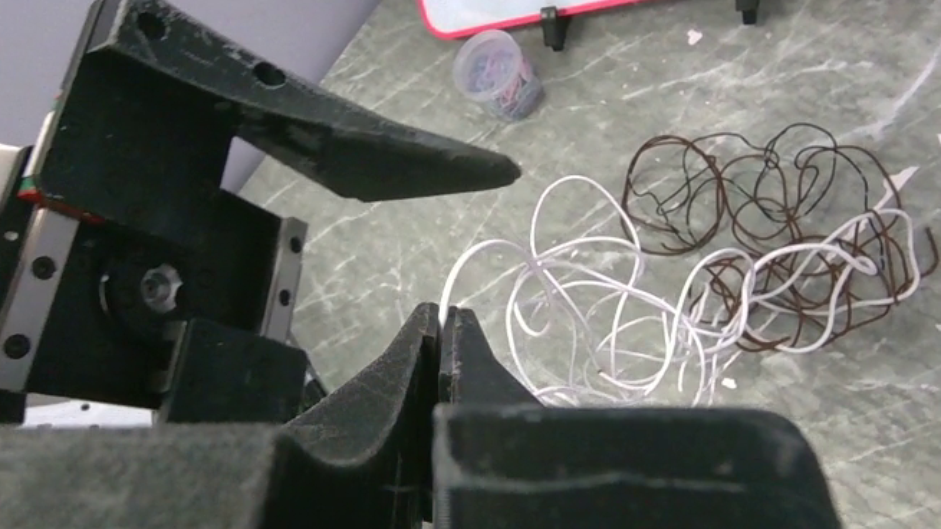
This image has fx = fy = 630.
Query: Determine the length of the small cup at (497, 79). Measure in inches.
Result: 3.0 inches
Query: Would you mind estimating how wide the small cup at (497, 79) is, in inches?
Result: 2.2 inches
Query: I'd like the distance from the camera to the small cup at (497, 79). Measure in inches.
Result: 19.9 inches
